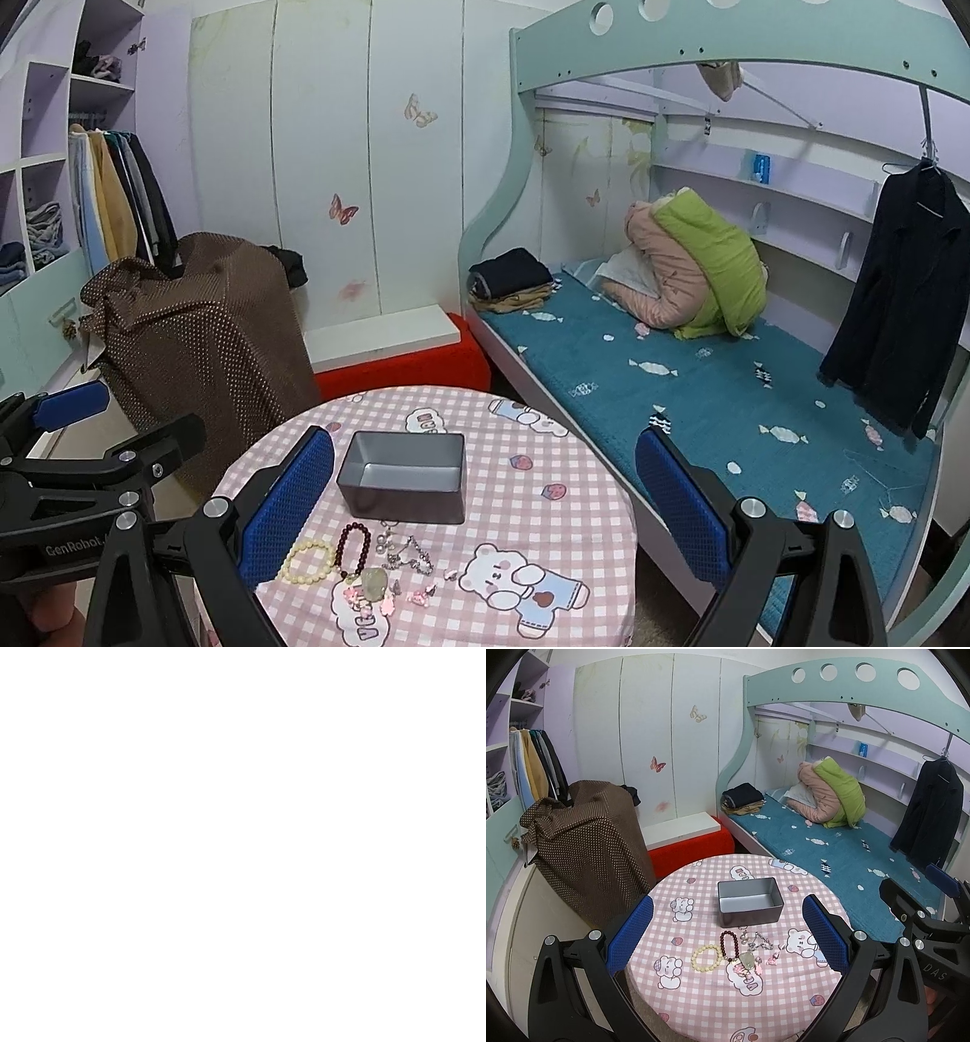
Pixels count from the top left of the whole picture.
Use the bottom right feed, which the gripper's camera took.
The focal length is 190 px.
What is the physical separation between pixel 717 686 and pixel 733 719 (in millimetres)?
346

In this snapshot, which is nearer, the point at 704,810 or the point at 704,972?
the point at 704,972

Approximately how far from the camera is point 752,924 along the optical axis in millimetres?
409

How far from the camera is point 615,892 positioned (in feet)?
2.444

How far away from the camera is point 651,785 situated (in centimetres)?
133.3

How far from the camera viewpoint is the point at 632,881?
0.773m

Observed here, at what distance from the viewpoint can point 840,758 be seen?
1529 millimetres

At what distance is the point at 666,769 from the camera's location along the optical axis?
1.326 meters

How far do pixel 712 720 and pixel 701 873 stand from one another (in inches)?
50.97

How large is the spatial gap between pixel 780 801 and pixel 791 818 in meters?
0.335

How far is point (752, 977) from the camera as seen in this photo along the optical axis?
302mm

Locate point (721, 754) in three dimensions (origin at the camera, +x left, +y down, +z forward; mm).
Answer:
(59, -763, 1468)

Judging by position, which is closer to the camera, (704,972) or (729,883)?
(704,972)

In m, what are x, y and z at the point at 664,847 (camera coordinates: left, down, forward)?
(0.464, 0.032, 1.289)

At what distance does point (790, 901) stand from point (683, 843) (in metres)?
1.002

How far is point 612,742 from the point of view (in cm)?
100.2

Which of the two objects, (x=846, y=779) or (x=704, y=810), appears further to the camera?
(x=704, y=810)
